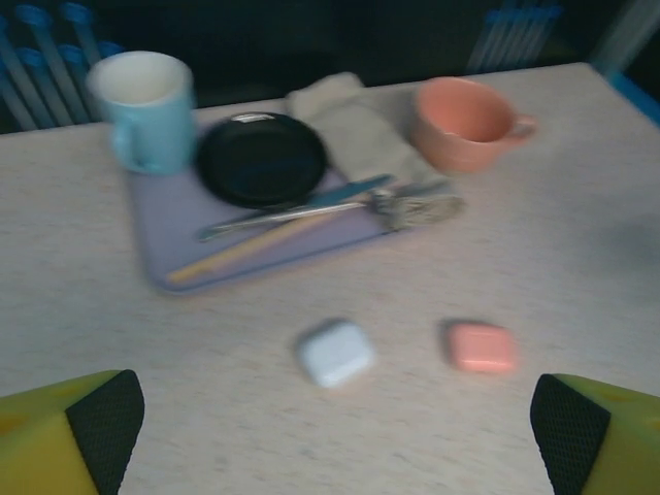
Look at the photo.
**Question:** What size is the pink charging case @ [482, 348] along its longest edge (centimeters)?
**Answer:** 6.1 centimeters

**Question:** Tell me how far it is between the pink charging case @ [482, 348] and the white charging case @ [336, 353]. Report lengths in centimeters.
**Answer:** 12.9 centimeters

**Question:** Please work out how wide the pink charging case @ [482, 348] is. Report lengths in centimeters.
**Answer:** 4.4 centimeters

